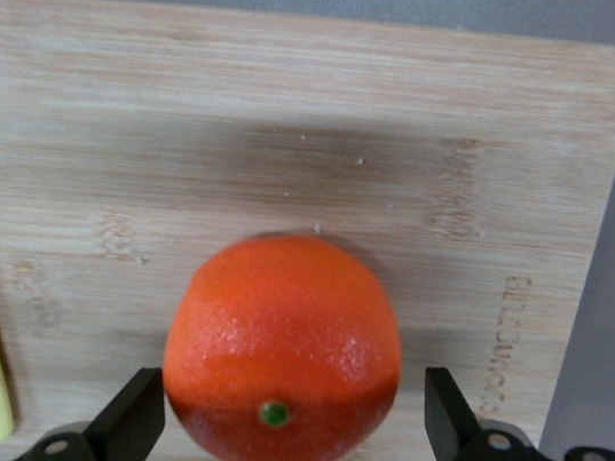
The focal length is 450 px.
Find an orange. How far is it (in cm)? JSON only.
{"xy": [282, 354], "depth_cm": 11.7}
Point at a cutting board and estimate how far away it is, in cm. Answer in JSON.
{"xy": [142, 136], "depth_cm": 15.4}
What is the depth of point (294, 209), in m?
0.16
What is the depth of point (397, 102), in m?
0.15
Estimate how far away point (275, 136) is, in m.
0.15
